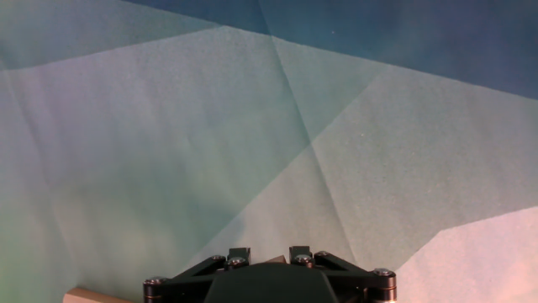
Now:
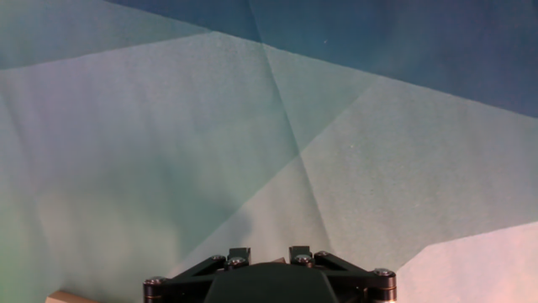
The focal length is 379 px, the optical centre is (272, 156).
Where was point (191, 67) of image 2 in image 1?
[201, 62]
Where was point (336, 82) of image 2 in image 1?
[345, 71]
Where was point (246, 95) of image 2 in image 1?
[256, 87]
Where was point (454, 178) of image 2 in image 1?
[464, 162]
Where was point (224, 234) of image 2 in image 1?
[239, 226]
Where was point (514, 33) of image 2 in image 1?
[517, 18]
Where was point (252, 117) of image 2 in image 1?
[263, 109]
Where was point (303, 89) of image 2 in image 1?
[312, 80]
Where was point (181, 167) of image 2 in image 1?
[193, 160]
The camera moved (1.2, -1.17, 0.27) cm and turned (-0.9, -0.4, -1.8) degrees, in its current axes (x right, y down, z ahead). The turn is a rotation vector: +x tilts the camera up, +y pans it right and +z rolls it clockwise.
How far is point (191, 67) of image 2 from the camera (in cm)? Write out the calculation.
In image 1: (201, 62)
Lens distortion: small
With the camera's turn undone = (201, 62) rotated by (0.9, 0.4, 1.8) degrees = (207, 54)
Disparity in x = 207 − 191 = 16 px
Pixels from centre = 207 − 272 = -65 px
Depth = (focal length × move right − pixels from centre × move ahead) ÷ disparity = (379 × 1.2 − (-65) × 0.27) ÷ 16 = (454.8 − (-17.55)) ÷ 16 = 472.35 ÷ 16 = 29.5 cm
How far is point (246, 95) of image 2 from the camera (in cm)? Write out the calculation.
In image 1: (256, 87)
Lens distortion: small
With the camera's turn undone = (256, 87) rotated by (0.9, 0.4, 1.8) degrees = (261, 80)
Disparity in x = 261 − 246 = 15 px
Pixels from centre = 261 − 272 = -11 px
Depth = (focal length × move right − pixels from centre × move ahead) ÷ disparity = (379 × 1.2 − (-11) × 0.27) ÷ 15 = (454.8 − (-2.97)) ÷ 15 = 457.77 ÷ 15 = 30.5 cm
